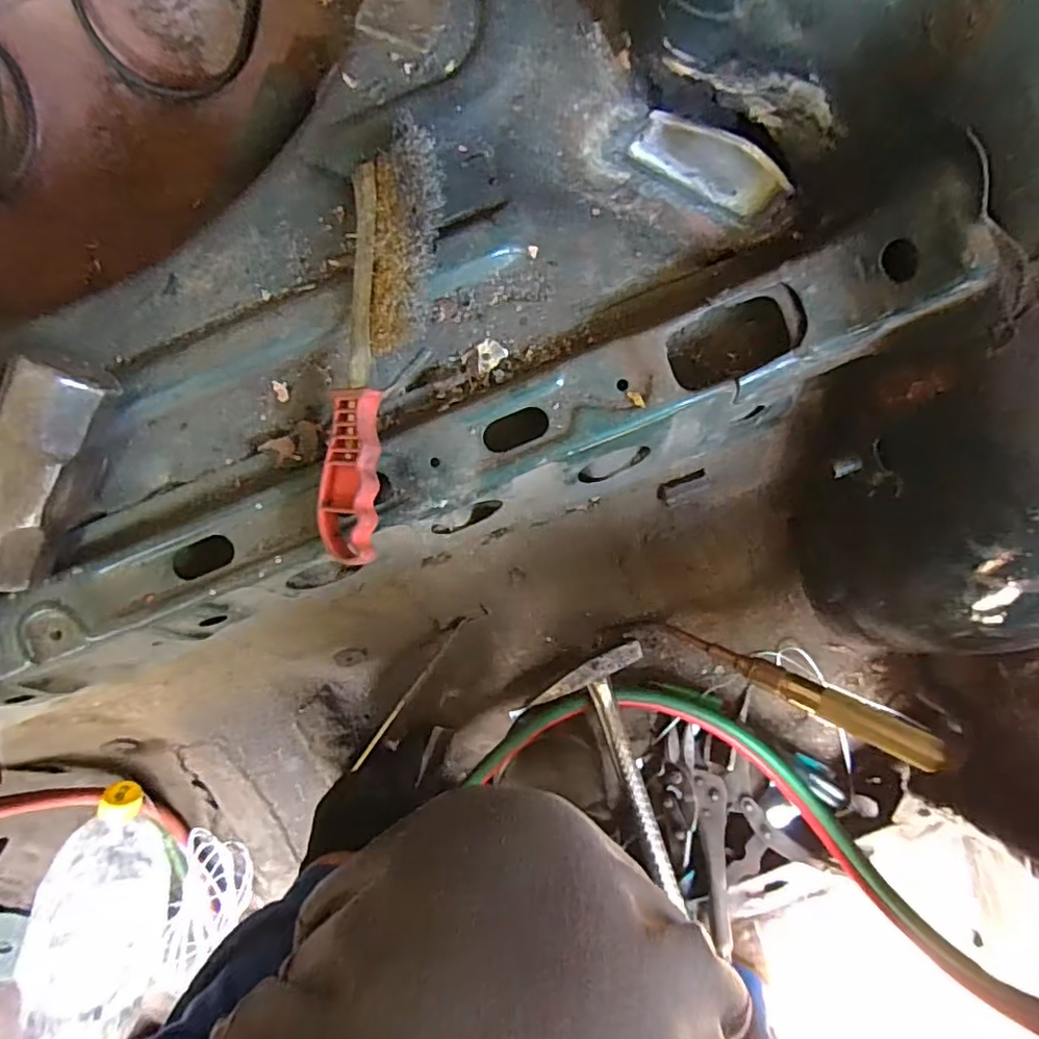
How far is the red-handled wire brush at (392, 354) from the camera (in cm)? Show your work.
Edges: (406, 115), (358, 567)
Real size across the line of sight ≈ 24.8 cm
Size in pixels = sqrt((406 - 358)^2 + (567 - 115)^2) = 455 px
Focal length ≈ 610 px
Depth = focal length * real size / size in pixels = 610 * 24.8 / 455 = 33.2 cm
